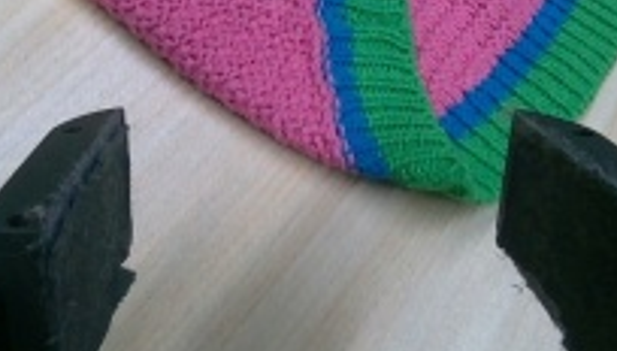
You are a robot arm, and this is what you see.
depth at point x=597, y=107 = 173 mm.
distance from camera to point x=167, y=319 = 124 mm.
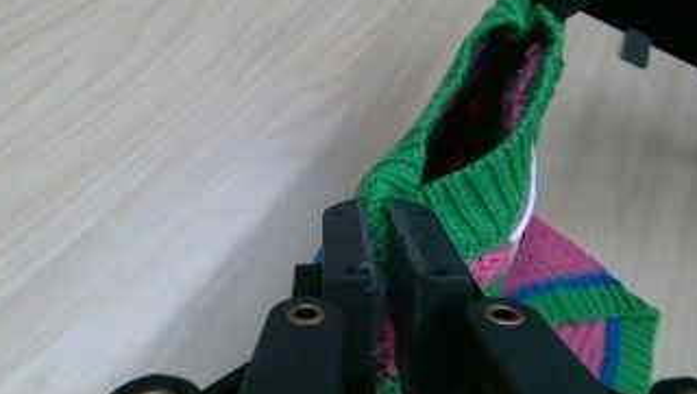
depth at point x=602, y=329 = 223 mm.
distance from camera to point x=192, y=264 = 205 mm.
